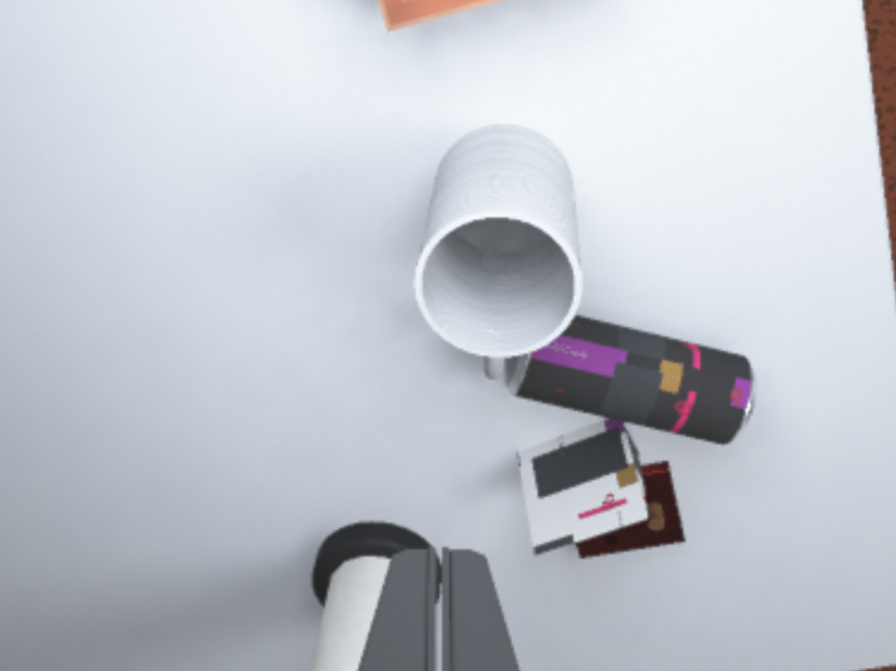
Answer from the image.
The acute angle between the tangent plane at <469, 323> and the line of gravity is 0°.
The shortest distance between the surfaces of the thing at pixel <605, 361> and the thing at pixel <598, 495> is 2.4 centimetres.
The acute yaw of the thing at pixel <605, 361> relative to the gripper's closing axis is 13°.
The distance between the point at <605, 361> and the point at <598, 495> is 9.6 centimetres.
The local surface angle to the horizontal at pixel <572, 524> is 69°.
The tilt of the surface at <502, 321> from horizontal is 90°.
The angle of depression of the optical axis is 58°.
